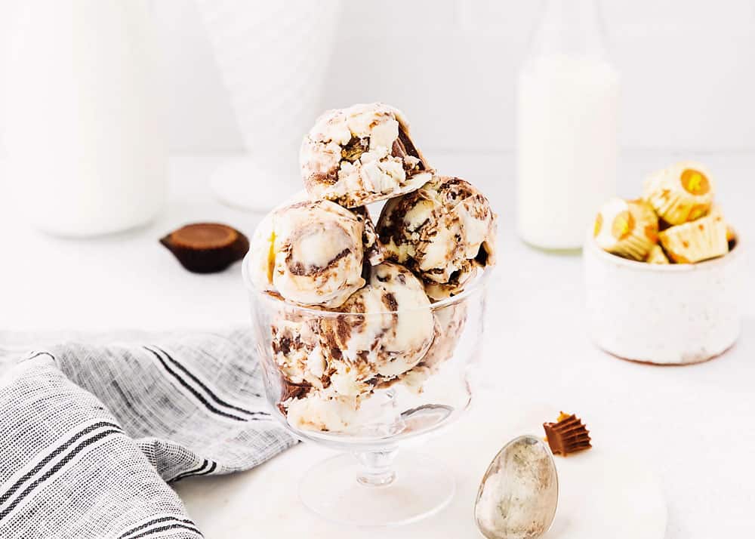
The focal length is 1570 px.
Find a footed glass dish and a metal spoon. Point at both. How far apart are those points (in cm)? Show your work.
Footed glass dish: at (371, 395), depth ≈ 61.5 cm
Metal spoon: at (518, 491), depth ≈ 62.4 cm
Offset across the image ≈ 7.0 cm
Depth offset = 62.4 - 61.5 = 0.9 cm
Straight-line distance = sqrt(offset across the image^2 + depth offset^2) = sqrt(7.0^2 + 0.9^2) = 7.1 cm
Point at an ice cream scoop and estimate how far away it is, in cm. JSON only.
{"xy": [361, 155], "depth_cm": 60.1}
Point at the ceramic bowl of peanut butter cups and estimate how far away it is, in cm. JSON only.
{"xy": [665, 272], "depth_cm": 77.1}
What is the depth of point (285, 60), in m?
0.969
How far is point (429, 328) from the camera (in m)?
0.604
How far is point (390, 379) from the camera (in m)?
0.613
